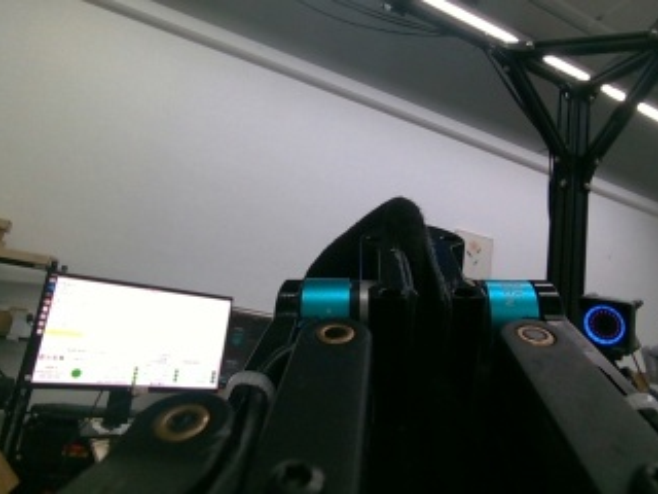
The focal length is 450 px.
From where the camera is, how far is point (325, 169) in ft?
11.439

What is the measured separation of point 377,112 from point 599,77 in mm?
2490

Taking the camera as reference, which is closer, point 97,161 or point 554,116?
point 554,116

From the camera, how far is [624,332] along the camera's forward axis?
0.997 meters

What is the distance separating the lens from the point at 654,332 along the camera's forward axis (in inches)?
172.66

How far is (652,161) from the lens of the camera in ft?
15.593

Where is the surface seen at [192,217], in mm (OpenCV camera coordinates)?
(-917, -202, 3104)

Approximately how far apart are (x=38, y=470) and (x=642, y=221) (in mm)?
5530

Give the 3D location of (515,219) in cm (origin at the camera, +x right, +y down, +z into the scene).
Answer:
(173.3, -25.9, 402.7)

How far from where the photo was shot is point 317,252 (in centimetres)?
336.5

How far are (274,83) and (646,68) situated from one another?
271.8 cm

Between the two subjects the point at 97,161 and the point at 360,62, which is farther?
the point at 360,62

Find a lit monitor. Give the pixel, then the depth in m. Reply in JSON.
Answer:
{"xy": [130, 334], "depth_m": 1.597}

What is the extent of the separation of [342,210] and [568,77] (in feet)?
7.311

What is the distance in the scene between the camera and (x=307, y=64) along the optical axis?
11.599 feet

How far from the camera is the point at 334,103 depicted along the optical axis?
359.6 cm

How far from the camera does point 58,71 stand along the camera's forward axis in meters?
2.984

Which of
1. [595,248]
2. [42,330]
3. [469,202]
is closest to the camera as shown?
[42,330]
